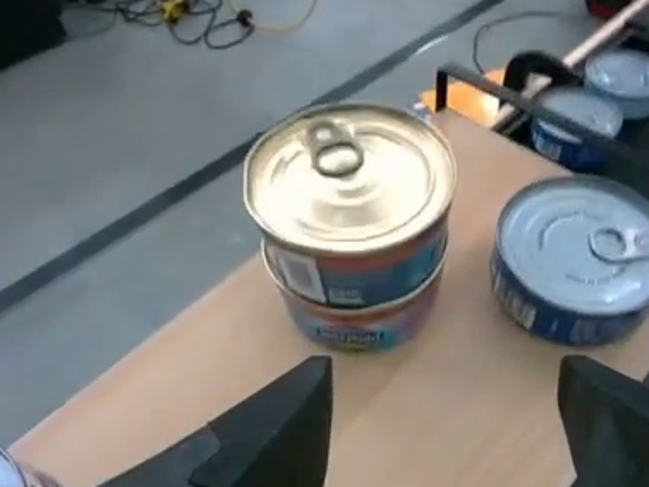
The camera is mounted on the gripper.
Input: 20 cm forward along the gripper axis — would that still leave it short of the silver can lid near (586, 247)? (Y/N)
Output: N.
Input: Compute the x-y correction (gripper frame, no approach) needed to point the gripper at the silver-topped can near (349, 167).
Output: 3.1 cm left; 2.1 cm up.
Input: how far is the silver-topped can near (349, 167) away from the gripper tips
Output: 14.0 cm.
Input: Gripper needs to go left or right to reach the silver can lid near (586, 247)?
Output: Right.
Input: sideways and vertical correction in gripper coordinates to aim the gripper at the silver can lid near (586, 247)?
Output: 8.0 cm right; 2.1 cm down.
